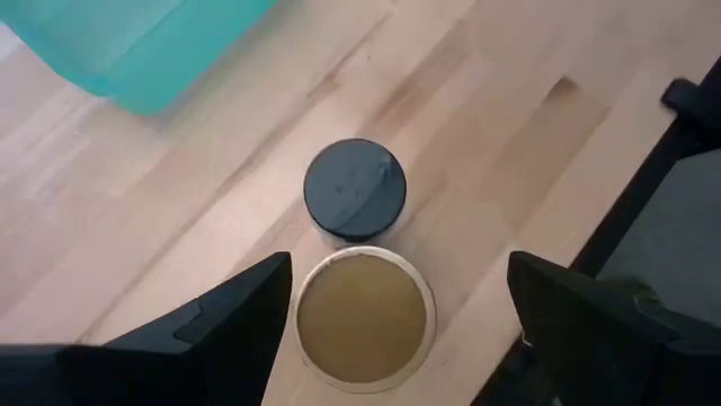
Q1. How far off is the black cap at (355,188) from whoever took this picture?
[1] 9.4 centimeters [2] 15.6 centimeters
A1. 2

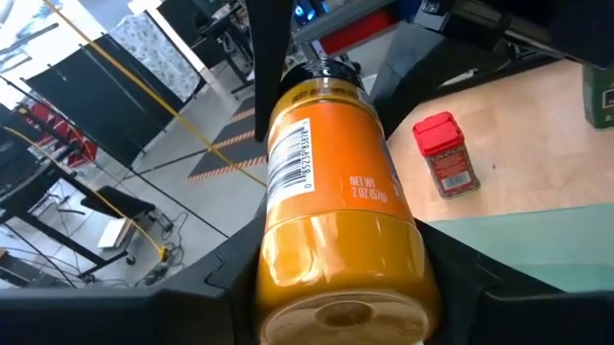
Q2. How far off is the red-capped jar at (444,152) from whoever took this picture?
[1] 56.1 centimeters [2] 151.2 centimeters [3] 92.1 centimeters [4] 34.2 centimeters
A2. 4

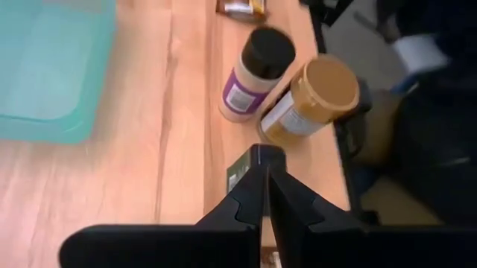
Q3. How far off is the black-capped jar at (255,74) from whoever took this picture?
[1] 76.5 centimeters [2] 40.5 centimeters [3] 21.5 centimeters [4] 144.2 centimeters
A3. 3

